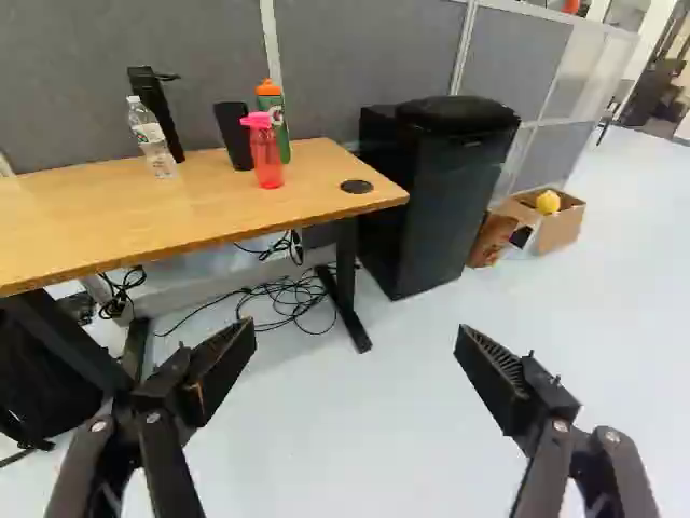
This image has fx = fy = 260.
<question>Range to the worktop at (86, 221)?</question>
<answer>55.9 cm</answer>
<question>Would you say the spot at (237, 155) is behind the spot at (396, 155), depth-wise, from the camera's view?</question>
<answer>No</answer>
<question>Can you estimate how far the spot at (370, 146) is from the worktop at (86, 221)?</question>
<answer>99.5 cm</answer>
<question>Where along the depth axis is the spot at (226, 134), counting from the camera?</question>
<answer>73.5 cm</answer>
